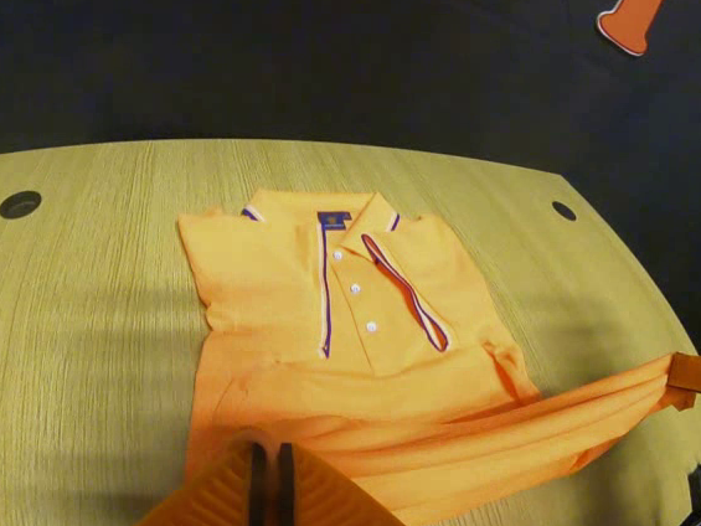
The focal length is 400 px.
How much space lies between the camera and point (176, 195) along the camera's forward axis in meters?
0.427

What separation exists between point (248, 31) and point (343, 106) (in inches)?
7.35

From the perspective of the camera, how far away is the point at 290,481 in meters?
0.109

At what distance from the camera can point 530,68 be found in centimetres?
50.0

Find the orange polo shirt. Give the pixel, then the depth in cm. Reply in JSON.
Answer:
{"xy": [334, 333], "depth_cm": 32.0}

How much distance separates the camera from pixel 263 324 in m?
0.305

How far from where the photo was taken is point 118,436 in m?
0.209

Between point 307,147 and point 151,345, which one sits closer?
point 151,345

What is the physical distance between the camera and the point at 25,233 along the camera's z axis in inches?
12.71

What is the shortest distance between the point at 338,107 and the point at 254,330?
0.408 m

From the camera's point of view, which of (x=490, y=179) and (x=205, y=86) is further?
(x=490, y=179)

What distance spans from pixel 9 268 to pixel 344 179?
0.427 metres

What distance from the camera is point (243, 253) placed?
37.2cm

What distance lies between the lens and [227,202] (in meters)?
0.438

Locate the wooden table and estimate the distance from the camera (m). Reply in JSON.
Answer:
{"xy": [35, 357], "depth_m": 0.226}

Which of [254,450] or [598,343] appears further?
[598,343]

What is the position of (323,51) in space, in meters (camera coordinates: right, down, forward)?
(-0.020, -0.319, 0.458)

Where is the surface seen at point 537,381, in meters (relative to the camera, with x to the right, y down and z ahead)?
(0.188, 0.123, 0.342)

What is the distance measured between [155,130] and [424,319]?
0.454m
